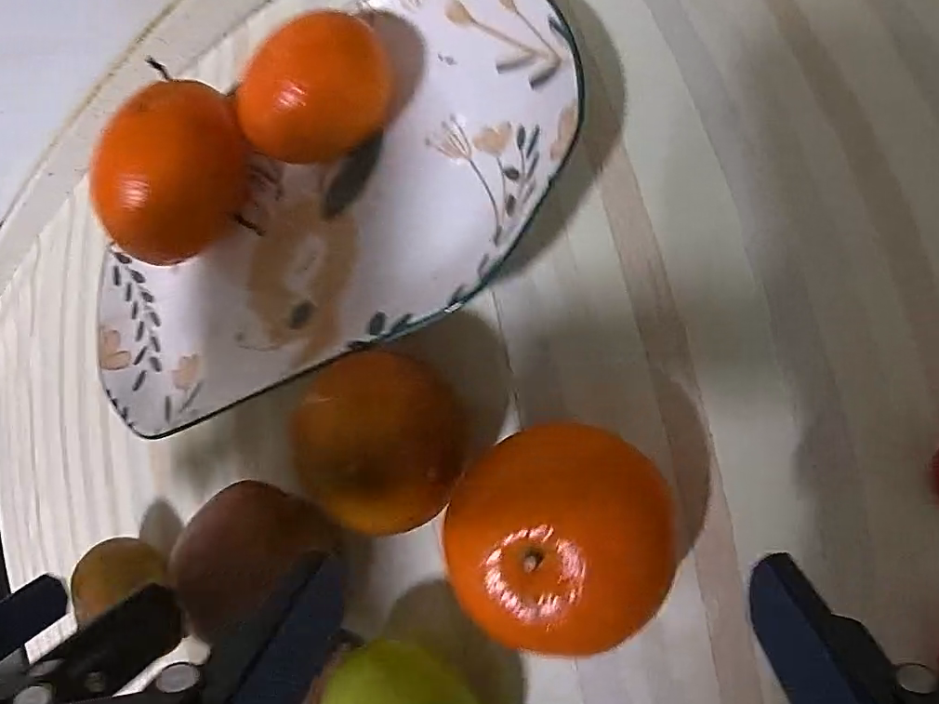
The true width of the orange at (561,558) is 58 mm.
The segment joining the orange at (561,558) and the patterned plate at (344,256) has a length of 144 mm.
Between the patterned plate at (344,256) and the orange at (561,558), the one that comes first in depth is the orange.
